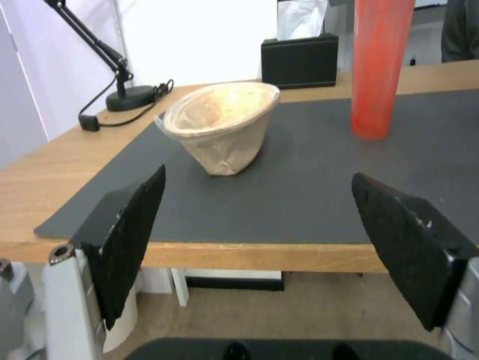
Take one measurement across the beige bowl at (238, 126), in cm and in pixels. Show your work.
True size ≈ 12.7 cm
Opposite edges: (198, 90), (260, 146)
Apparent size = √((260 − 198)² + (146 − 90)²) = 84 px
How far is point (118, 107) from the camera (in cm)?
66.5
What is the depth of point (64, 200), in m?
0.337
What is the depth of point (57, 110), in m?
0.958
